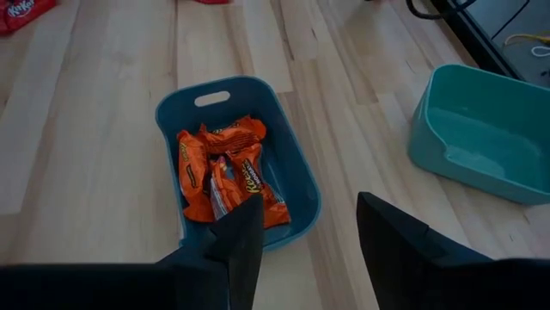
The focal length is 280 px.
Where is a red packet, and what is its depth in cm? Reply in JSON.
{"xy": [21, 14], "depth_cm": 36.8}
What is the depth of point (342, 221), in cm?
25.5
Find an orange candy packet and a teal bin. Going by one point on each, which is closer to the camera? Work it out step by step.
Orange candy packet: pixel (245, 158), depth ≈ 25.5 cm
Teal bin: pixel (479, 141), depth ≈ 30.3 cm
Comparison: 25.5 < 30.3
Answer: orange candy packet
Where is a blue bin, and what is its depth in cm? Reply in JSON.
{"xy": [253, 100], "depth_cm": 27.3}
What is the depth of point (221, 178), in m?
0.23
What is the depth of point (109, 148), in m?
0.28
